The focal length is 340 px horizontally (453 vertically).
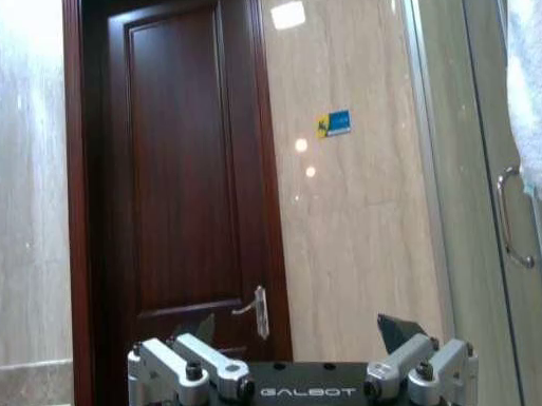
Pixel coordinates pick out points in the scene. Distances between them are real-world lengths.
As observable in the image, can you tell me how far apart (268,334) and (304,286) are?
218mm

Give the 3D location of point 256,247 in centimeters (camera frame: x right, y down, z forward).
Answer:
(-5.7, 13.0, 134.5)

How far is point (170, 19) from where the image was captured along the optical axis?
1519 mm

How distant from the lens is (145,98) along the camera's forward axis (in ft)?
4.901

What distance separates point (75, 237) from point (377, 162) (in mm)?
1162

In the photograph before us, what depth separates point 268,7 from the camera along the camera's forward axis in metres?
1.345

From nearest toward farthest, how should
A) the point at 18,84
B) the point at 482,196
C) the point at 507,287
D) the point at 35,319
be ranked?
the point at 507,287
the point at 482,196
the point at 35,319
the point at 18,84

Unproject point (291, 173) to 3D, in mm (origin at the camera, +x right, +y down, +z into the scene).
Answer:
(75, -82, 1264)

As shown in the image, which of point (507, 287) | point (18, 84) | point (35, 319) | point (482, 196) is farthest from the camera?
point (18, 84)

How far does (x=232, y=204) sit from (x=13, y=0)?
1187 mm

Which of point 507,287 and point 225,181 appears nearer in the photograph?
point 507,287

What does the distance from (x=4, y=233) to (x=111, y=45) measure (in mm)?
736

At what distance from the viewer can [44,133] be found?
143.3cm

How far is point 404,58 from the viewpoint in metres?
1.238

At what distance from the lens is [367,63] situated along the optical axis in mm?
1260

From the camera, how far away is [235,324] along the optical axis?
133.0 centimetres

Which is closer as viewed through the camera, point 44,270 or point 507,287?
point 507,287

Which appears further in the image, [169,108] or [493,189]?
[169,108]

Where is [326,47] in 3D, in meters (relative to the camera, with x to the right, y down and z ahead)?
(0.212, -0.438, 1.292)

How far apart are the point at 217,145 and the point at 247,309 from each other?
51.4cm

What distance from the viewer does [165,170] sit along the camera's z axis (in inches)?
56.84

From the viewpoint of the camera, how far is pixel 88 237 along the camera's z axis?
1.352m

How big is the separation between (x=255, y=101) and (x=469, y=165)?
770mm
